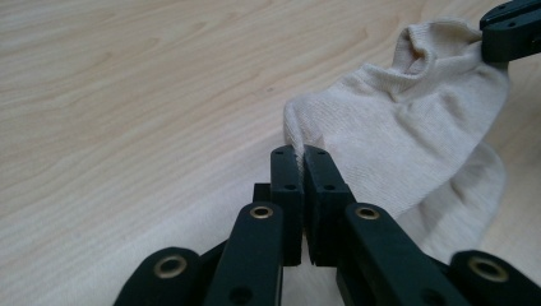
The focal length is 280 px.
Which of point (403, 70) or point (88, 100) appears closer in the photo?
point (403, 70)

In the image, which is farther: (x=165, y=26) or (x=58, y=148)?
(x=165, y=26)

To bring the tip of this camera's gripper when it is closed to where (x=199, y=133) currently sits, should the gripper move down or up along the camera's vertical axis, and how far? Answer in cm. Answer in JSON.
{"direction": "up", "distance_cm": 2.0}

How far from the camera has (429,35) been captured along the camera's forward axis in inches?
6.35

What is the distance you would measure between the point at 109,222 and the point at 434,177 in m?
0.166

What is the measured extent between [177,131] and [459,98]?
0.172 meters

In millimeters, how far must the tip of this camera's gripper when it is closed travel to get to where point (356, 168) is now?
28

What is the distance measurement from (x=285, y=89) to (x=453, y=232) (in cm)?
15.0

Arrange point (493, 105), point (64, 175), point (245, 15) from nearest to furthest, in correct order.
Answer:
point (493, 105) < point (64, 175) < point (245, 15)

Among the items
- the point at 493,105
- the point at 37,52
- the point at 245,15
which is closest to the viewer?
the point at 493,105

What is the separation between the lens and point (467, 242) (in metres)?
0.154

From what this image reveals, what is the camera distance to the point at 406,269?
0.052 meters

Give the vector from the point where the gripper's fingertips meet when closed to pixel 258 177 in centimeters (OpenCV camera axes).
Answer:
(-1.8, 1.0, 6.4)

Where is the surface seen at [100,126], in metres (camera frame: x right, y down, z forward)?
(-0.119, -0.018, 0.193)

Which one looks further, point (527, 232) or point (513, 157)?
point (513, 157)

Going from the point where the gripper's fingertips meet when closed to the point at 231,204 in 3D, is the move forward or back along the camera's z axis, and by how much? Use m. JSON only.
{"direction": "forward", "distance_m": 0.052}

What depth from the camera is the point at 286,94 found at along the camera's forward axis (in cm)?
22.1

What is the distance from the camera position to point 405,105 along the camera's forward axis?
0.147 m

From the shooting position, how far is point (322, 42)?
0.266m

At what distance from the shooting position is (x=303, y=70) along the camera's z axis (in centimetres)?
23.9

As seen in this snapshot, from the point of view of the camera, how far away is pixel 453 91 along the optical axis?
14.7cm

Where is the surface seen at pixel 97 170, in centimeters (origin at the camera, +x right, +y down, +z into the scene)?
(-10.8, 1.1, 17.3)

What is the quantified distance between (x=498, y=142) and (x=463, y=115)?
10.2 centimetres

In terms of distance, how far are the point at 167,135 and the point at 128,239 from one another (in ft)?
0.238

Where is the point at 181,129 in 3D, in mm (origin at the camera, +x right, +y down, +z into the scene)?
(-62, -16, 195)

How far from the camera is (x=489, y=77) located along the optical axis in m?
0.156

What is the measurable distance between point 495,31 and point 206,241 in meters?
0.193
